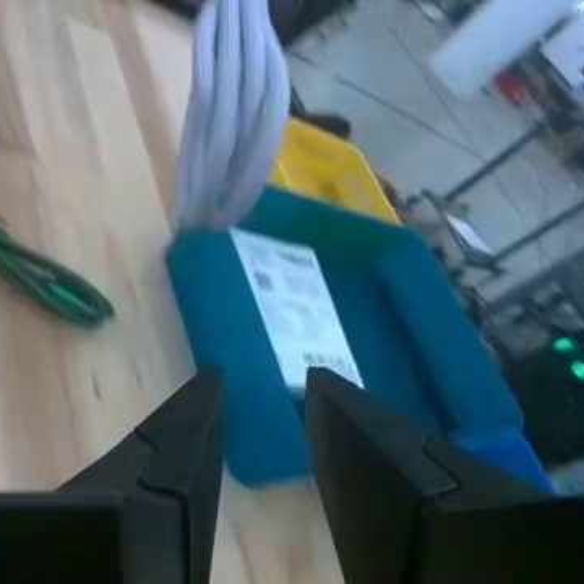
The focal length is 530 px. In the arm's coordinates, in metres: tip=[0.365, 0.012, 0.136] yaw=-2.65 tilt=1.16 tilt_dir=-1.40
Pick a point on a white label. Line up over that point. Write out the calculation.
White label: at (281, 265)
Going straight down, the gripper lands at: (10, 546)
Error right in the image ≈ 0.130 m
Error up in the image ≈ 0.196 m
Image right, in the arm's axes = (cos(yaw), sin(yaw)) = (cos(-2.65), sin(-2.65)) = (-0.882, -0.472)
Image up, in the arm's axes = (-sin(yaw), cos(yaw)) = (0.472, -0.882)
Move = error right × image right + error up × image up = 0.130 × (-0.882, -0.472) + 0.196 × (0.472, -0.882) = (-0.022, -0.234) m
Target = tip + move = (0.365, 0.012) + (-0.022, -0.234) = (0.343, -0.222) m
Length of the move = √((-0.022)² + (-0.234)²) = 0.235 m
Lined up already (within 0.02 m)? 0.235 ≥ 0.02, so no
